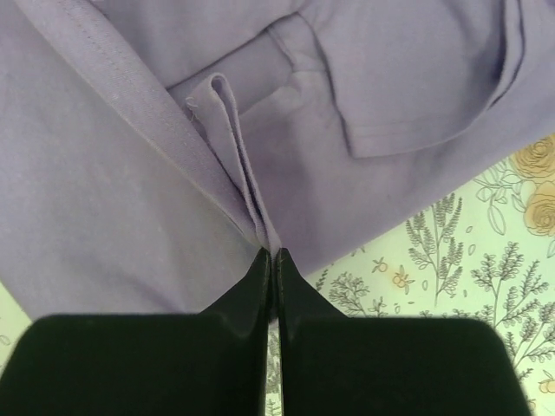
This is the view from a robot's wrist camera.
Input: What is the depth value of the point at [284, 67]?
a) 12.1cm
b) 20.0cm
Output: b)
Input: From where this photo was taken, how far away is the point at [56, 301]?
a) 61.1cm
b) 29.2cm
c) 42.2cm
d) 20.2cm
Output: d)
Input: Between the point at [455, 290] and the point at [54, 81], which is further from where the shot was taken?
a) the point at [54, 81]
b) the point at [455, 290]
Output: b)
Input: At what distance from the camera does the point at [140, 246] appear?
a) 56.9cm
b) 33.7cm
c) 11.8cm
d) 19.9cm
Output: d)
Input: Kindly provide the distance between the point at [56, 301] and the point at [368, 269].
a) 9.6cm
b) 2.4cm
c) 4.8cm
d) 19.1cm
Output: d)
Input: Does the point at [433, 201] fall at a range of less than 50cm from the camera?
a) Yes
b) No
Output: a)
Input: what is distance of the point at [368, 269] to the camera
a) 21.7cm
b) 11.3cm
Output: a)
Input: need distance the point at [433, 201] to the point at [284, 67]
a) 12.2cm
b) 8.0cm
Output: a)
